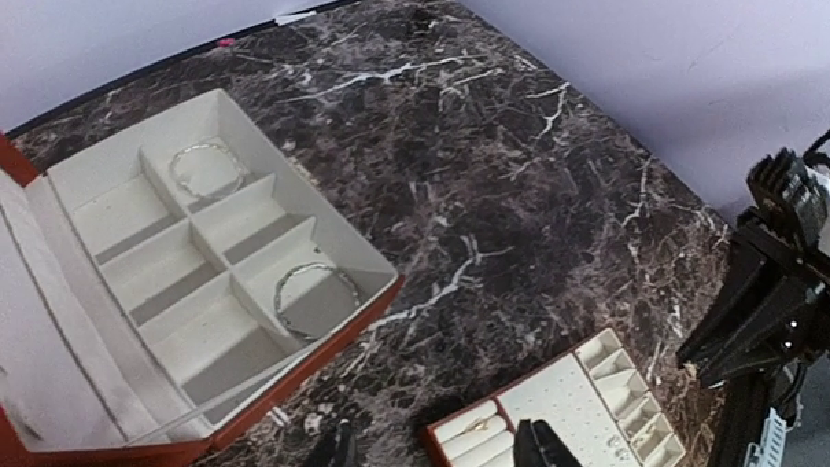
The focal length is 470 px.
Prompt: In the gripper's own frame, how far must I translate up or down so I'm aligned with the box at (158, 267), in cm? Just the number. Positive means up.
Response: -9.1

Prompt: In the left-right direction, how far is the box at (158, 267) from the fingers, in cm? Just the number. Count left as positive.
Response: 20.8

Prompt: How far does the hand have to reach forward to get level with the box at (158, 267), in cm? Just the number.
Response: 20.2

